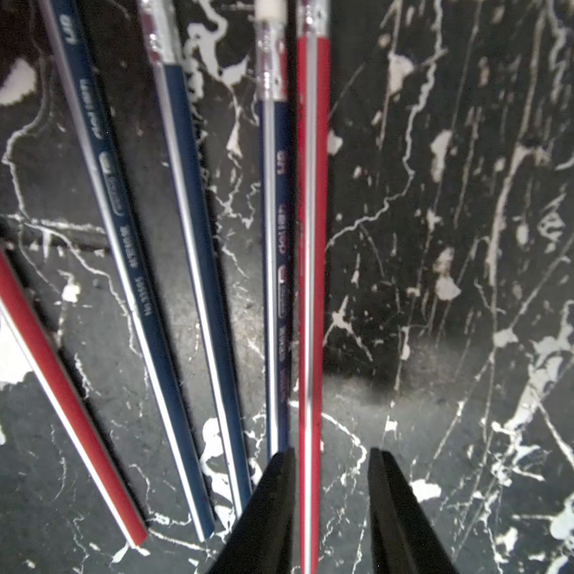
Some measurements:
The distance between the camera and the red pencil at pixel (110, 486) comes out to 0.13 meters.
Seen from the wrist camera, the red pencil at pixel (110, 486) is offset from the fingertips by 0.08 meters to the left.
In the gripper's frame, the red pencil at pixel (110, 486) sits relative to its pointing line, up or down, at 0.03 meters down.
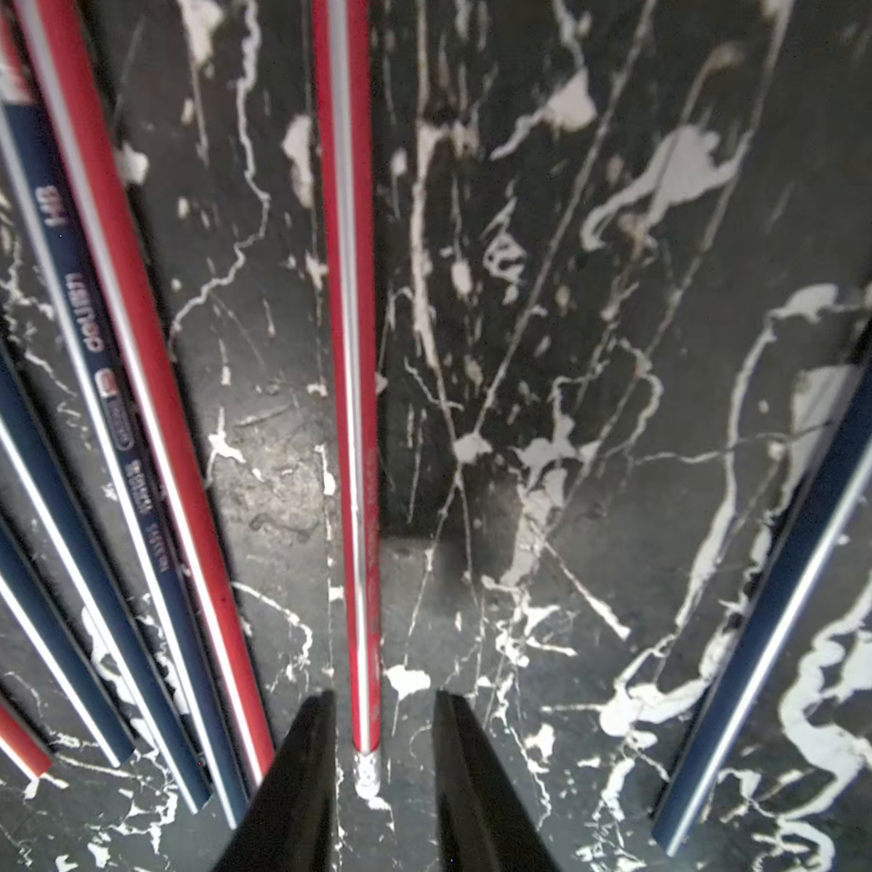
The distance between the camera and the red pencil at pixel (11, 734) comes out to 0.14 meters.
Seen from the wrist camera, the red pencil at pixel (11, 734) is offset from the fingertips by 0.11 meters to the left.
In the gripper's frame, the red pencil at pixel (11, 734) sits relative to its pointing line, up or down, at 0.04 meters down.
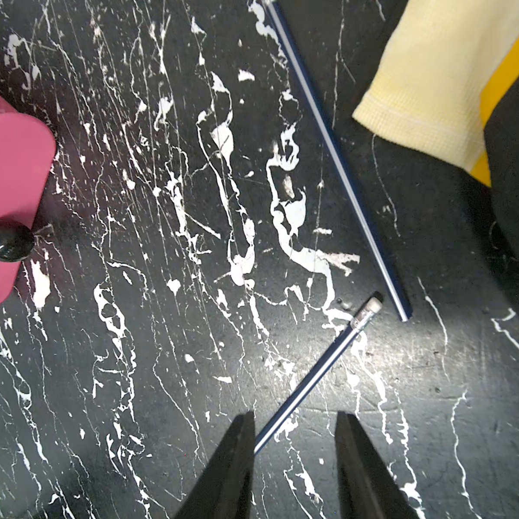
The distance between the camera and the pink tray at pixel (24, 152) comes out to 0.21 meters.
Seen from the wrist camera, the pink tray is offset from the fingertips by 0.20 meters to the left.
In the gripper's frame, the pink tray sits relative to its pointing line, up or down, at 0.06 meters up.
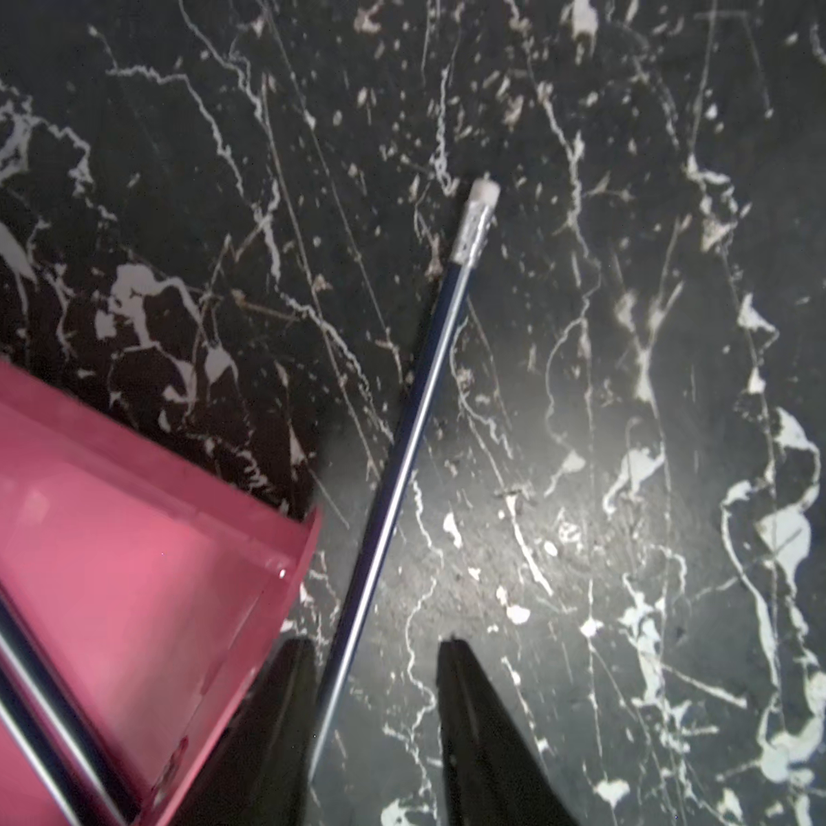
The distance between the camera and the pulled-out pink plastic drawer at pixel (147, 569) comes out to 0.14 meters.
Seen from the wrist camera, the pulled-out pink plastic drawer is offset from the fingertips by 0.07 meters to the left.
